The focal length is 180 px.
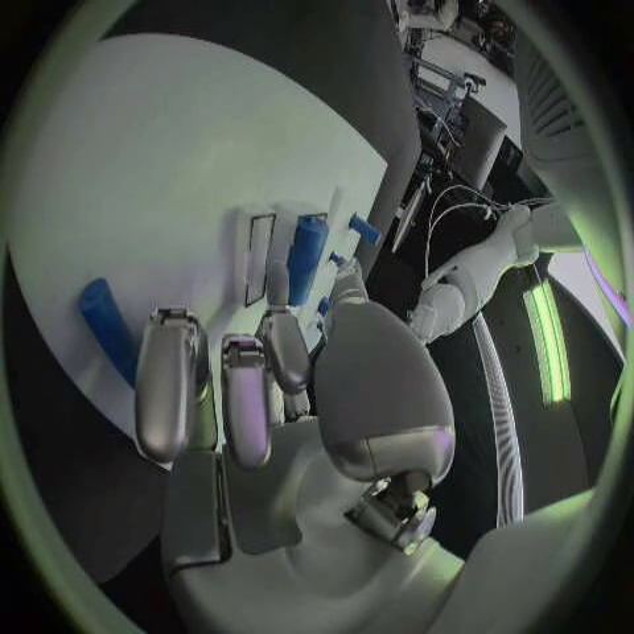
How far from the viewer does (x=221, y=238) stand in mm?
89

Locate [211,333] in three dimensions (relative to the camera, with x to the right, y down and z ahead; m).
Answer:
(-0.074, 0.011, 0.119)

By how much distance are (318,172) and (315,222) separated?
41 millimetres

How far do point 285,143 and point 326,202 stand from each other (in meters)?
0.08

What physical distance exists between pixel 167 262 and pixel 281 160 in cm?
8.1

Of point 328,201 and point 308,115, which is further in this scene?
point 328,201

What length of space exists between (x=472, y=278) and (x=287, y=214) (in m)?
0.38

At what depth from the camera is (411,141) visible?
1.008 feet

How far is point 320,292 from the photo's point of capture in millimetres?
269

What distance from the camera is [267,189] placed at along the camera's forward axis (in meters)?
0.10

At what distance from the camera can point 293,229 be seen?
11.7 cm

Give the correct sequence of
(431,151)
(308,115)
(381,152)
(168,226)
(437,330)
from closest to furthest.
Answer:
(168,226) < (308,115) < (381,152) < (437,330) < (431,151)

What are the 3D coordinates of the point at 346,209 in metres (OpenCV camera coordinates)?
(0.042, -0.105, 0.203)

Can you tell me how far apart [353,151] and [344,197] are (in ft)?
0.14

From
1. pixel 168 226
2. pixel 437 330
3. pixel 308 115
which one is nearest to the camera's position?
pixel 168 226

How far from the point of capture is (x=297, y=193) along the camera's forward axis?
122 mm

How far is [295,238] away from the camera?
4.68 inches

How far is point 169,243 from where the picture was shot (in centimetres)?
6.5

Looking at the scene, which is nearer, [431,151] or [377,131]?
[377,131]

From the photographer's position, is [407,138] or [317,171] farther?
[407,138]

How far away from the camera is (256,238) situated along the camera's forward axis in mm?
97

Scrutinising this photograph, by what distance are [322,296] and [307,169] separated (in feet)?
0.61

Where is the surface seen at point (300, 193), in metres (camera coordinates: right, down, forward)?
(-0.010, -0.075, 0.124)
